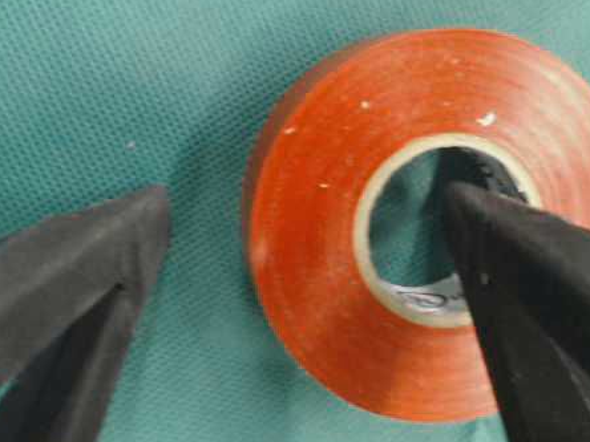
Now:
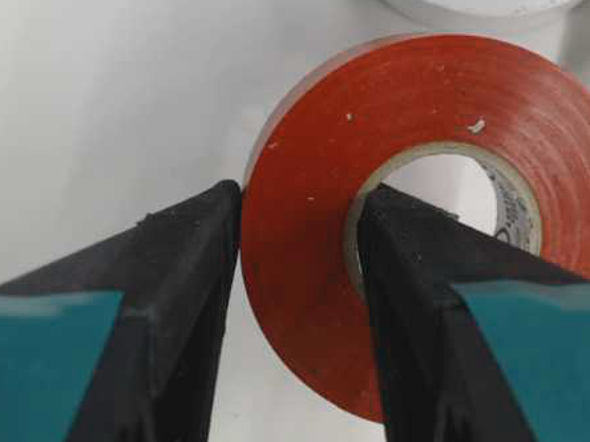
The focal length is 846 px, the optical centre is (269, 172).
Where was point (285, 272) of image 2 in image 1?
moved
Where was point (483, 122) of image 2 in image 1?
moved
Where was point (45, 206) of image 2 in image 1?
out of view
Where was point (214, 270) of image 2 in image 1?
on the gripper
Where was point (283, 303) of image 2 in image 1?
moved
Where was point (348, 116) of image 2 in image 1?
moved
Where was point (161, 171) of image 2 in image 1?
out of view
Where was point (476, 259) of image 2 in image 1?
on the gripper
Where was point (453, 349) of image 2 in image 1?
on the gripper
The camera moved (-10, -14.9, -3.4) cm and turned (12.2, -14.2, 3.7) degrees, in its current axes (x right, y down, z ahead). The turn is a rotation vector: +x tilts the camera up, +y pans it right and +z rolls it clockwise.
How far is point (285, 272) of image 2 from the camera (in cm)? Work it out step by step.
In image 1: it moved, so can't triangulate
Depth by eye: about 13.3 cm
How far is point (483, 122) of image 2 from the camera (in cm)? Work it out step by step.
In image 1: it moved, so can't triangulate
Depth by eye: about 13.0 cm
